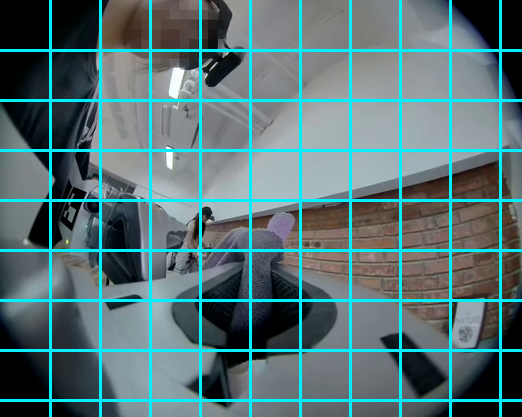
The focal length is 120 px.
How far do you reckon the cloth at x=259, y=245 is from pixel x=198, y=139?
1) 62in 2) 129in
2)
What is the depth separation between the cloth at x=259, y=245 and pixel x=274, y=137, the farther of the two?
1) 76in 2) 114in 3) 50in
3)
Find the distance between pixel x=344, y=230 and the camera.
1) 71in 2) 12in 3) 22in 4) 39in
3)
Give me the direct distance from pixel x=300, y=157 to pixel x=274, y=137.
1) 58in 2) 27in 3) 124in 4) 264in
2)
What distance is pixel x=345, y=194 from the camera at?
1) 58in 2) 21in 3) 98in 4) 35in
2)
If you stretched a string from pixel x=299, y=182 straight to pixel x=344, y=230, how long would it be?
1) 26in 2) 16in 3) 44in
2)
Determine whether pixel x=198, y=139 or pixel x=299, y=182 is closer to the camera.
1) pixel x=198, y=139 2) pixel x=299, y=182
2)
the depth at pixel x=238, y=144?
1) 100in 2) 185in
1)
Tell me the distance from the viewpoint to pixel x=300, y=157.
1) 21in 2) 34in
2)
